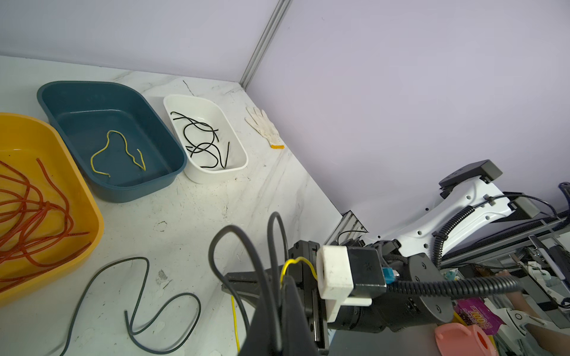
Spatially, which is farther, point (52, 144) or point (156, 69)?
point (156, 69)

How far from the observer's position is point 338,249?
16.0 centimetres

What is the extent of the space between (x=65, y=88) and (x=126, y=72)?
0.222m

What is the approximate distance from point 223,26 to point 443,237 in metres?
0.817

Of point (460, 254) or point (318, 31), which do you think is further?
point (318, 31)

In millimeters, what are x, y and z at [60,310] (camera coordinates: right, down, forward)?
(-285, 165, 260)

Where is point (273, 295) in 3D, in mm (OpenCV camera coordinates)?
(-3, 45, 80)

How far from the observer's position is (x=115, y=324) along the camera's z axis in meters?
0.280

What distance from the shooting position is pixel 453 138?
0.590 m

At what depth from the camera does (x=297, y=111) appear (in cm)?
85.1

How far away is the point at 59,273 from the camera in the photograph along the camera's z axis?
241 mm

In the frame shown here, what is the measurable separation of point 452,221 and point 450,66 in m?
0.469

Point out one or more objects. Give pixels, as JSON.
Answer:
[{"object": "single yellow cable", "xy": [92, 157]}]

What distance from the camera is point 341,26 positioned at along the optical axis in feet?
2.228

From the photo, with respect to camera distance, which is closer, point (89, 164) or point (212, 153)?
point (89, 164)

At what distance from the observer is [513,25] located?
475 mm

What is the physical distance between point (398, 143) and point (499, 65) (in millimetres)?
277

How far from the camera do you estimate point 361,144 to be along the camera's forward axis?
2.429 ft
